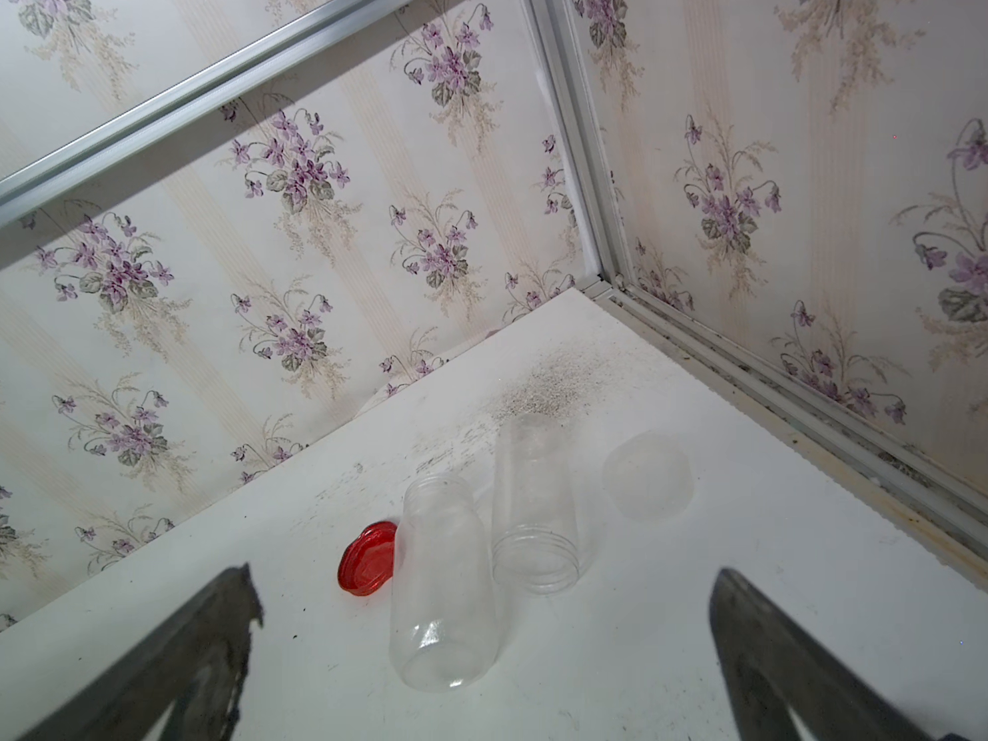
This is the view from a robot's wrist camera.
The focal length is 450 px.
Robot, how far up or down in your own frame do you need to shift to line up with the jar at pixel (444, 636)?
A: 19.5 centimeters up
B: 19.5 centimeters down
-> B
Estimate the distance from the fingertips to the red lid at pixel (364, 570).
A: 17.2 centimeters
B: 3.7 centimeters
C: 8.0 centimeters
D: 36.8 centimeters
-> D
For the jar at pixel (444, 636), what's the left/right correction for the gripper?
A: 2.3 centimeters right
B: 2.3 centimeters left
-> B
How far forward, along the gripper's axis, is the jar at pixel (444, 636) from the tips of the jaws?
A: 11.2 centimeters
B: 2.6 centimeters
C: 5.4 centimeters
-> A
